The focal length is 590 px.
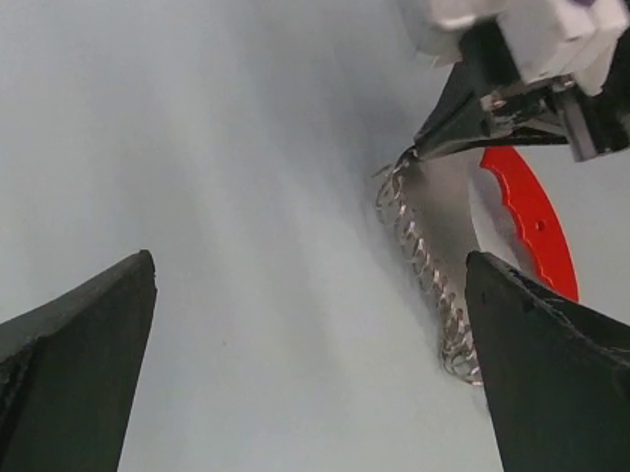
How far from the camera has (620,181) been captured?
37.5cm

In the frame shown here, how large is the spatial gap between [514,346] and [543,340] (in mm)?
15

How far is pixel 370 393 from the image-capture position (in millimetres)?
326

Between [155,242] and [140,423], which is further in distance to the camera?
[155,242]

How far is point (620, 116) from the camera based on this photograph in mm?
181

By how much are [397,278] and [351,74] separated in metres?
0.131

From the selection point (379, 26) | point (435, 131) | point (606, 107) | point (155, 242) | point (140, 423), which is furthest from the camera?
point (379, 26)

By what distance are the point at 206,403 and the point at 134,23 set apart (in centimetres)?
22.9

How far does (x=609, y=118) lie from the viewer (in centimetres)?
18.1

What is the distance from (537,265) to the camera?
1.108 feet

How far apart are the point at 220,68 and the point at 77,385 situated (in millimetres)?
284

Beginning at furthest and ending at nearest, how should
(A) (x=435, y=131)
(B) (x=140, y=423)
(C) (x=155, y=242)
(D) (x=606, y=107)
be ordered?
(C) (x=155, y=242) → (B) (x=140, y=423) → (A) (x=435, y=131) → (D) (x=606, y=107)

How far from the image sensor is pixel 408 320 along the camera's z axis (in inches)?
13.29

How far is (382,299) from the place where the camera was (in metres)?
0.338

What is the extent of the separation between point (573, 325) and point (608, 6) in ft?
0.239

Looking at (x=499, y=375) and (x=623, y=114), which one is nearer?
(x=499, y=375)

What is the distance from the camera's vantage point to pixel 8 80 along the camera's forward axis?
335mm

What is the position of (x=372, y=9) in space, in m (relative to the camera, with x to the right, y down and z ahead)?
(0.038, -0.149, 0.378)

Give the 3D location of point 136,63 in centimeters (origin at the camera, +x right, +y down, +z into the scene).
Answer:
(-10.8, -10.4, 34.8)

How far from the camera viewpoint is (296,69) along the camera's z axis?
14.25 inches

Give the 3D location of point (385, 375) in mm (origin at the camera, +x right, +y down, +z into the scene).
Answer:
(39, 76, 330)

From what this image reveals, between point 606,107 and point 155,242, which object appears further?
point 155,242

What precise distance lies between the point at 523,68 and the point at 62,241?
0.266 meters
